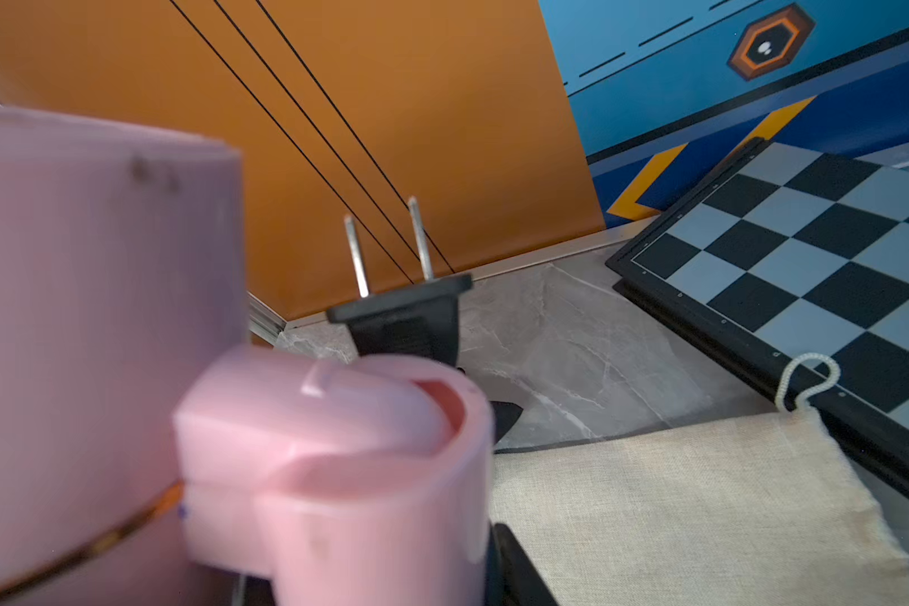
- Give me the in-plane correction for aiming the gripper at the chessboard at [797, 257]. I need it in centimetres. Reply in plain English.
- Needs 27.9 centimeters to the right and 1.1 centimeters up to point at the chessboard.
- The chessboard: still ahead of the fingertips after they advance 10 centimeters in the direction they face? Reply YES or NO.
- YES
